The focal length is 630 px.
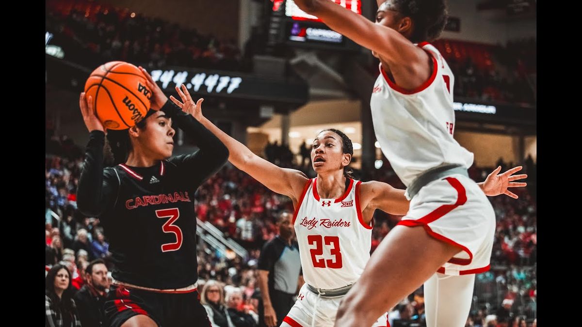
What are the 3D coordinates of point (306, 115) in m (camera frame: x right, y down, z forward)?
(0.70, -2.17, 28.28)

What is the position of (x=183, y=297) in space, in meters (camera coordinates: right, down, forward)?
(-0.62, 0.77, 3.65)

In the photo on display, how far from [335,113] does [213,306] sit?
20.3 metres

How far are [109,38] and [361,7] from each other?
29.6 ft

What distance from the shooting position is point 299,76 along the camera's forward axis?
912 inches

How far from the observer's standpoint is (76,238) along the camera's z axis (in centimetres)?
1084

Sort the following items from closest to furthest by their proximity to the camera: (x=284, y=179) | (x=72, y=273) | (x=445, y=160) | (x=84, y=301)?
(x=445, y=160) → (x=284, y=179) → (x=84, y=301) → (x=72, y=273)

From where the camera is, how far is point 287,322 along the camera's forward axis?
425 cm

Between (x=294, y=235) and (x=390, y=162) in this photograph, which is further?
(x=294, y=235)

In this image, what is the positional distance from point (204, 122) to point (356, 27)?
6.22ft

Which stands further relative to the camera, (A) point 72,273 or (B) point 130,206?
(A) point 72,273

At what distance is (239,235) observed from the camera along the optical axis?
15.8 metres

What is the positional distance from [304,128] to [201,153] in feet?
82.6

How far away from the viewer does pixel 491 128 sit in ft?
89.7

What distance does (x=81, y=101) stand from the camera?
11.8 feet

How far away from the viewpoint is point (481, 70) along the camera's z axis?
84.6 ft

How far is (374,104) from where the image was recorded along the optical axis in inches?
127

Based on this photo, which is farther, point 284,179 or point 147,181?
point 284,179

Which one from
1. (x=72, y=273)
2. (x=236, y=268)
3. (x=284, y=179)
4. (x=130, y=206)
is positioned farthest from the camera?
(x=236, y=268)

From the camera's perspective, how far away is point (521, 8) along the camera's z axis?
26.0m

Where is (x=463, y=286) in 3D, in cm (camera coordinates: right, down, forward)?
(92, 66, 338)

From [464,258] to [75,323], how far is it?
524 cm

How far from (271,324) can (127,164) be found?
11.7 feet
